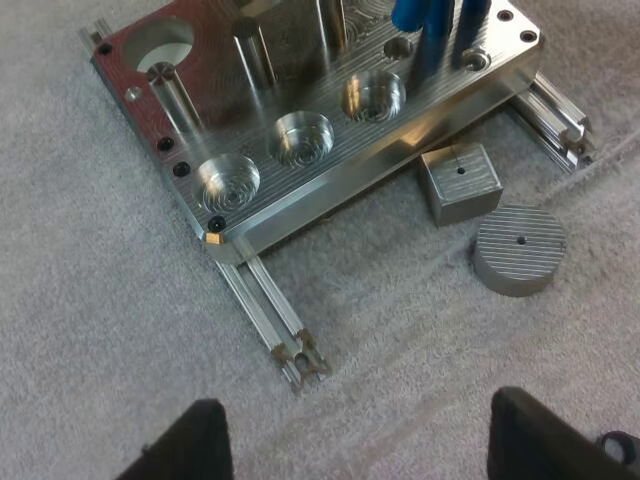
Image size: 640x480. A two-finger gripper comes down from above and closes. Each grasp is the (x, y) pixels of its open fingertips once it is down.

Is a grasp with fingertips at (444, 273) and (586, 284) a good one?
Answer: Yes

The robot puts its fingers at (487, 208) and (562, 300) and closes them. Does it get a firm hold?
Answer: No

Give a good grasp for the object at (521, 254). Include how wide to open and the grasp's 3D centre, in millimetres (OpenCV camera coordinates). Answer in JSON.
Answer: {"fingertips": [[458, 237], [574, 278]], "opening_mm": 71, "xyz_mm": [111, 4, 372]}

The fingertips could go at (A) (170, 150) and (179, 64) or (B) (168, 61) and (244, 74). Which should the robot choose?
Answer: A

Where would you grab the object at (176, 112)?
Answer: [[149, 120], [207, 91]]

